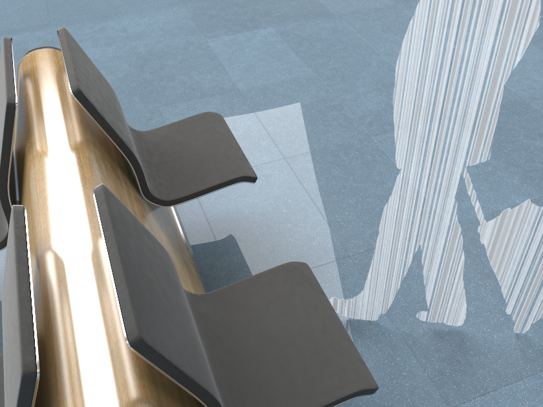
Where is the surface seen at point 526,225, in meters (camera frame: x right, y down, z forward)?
(0.78, 0.07, 1.75)

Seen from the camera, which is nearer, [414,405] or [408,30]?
[408,30]

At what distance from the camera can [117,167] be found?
6.39ft

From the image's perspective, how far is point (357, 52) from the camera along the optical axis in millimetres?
3770

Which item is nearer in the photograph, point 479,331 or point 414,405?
point 414,405

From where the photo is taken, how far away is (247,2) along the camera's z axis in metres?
4.42

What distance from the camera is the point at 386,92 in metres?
3.38

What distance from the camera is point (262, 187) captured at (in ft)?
9.05

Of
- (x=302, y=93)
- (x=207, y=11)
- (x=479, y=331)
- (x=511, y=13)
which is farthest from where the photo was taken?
(x=207, y=11)

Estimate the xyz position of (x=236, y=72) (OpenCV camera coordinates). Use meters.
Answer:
(-0.22, -0.83, 3.61)

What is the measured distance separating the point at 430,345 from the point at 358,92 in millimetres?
1770

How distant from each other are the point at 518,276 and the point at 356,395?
2.52 feet

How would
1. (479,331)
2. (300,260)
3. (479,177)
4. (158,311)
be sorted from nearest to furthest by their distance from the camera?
(158,311), (479,331), (300,260), (479,177)

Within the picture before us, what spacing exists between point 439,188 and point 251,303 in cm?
66

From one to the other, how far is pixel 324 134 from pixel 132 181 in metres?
1.31

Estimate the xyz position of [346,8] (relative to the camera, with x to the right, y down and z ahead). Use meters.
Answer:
(0.57, -1.47, 4.30)

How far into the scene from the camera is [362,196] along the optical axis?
268 centimetres

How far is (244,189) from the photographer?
9.02 ft

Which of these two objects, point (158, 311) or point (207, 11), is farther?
point (207, 11)

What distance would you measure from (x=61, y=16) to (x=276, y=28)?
1647 mm

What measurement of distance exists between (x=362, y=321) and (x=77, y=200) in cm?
116

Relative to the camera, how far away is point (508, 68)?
4.66ft

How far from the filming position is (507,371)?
1.97 metres
